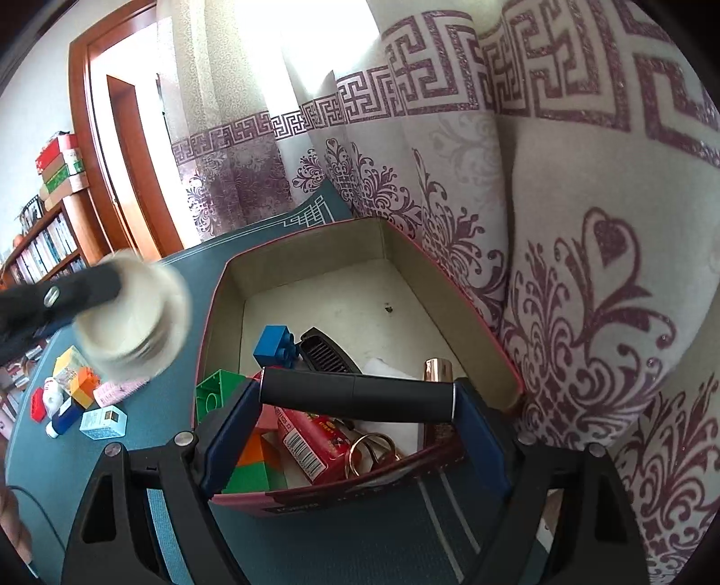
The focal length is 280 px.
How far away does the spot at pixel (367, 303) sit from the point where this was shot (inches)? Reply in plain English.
Along the camera's viewing axis, the spot at pixel (367, 303) is 10.5 in out.
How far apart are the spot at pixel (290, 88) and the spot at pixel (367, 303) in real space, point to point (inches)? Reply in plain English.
The spot at pixel (290, 88) and the spot at pixel (367, 303) sit about 16.8 in from each other.
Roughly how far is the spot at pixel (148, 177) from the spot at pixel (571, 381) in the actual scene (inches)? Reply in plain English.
Measured in 3D, the distance from the spot at pixel (148, 177) to the spot at pixel (571, 381) is 102.1 in.
